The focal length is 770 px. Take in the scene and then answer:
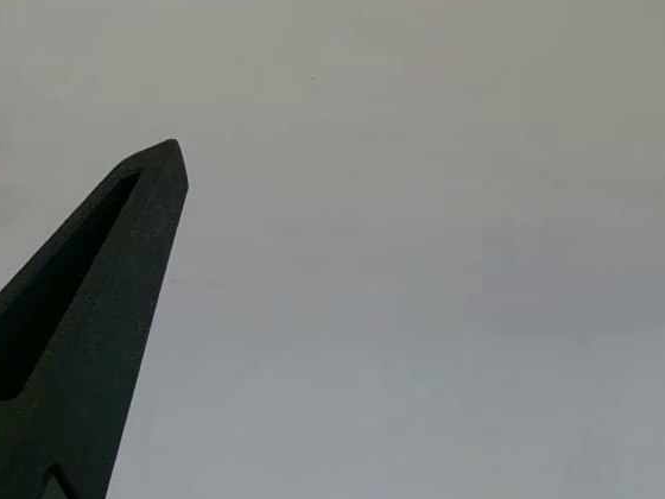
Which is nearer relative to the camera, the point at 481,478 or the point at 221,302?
the point at 481,478

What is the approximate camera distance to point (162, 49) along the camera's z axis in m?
0.565

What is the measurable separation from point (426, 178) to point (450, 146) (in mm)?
35

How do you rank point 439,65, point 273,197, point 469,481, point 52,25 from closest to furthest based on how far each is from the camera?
1. point 469,481
2. point 273,197
3. point 439,65
4. point 52,25

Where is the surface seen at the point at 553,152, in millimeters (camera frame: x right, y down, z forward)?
(132, -58, 443)

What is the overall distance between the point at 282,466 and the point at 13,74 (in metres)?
0.378

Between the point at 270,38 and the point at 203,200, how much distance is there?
0.189 m

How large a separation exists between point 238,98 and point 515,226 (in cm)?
21.3

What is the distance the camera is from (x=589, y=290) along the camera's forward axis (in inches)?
14.15

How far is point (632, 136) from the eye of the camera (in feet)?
1.476

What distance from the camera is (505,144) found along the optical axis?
0.452m

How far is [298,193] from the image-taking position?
43.0 cm

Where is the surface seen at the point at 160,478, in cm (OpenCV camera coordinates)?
(-6.4, 8.6, 30.7)

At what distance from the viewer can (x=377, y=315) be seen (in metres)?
0.359

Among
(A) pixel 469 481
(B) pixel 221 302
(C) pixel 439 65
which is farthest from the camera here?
(C) pixel 439 65

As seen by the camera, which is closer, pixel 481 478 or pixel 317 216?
pixel 481 478

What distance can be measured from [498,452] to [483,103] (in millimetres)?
254

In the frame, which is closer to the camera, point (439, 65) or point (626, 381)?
point (626, 381)

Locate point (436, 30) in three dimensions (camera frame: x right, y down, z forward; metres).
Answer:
(0.079, -0.165, 0.563)

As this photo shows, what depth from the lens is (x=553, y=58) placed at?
52.4 cm

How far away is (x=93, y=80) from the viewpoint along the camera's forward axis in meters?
0.535

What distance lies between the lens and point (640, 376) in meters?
0.322

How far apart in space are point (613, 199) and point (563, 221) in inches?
1.44
